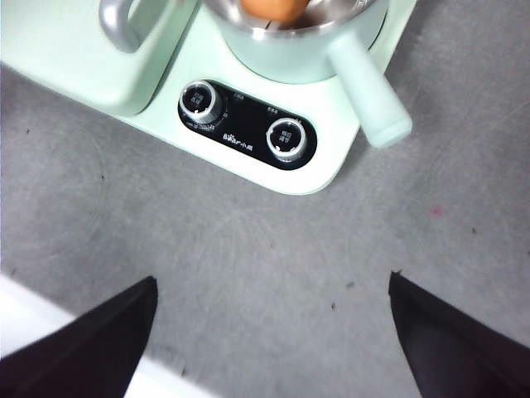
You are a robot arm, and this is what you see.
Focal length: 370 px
**To get the steamer located at (298, 50) straight ahead of the gripper, up or down in its camera view? Tell me briefly.**
Up, as the camera sees it.

**With respect to the gripper, is the steamer located at (298, 50) located on the left or on the right? Tell me briefly.**
I'd say right.

**What forward advance puts the fingertips level with the steamer located at (298, 50)? A rough figure will do. Tell me briefly.**
7 in forward.

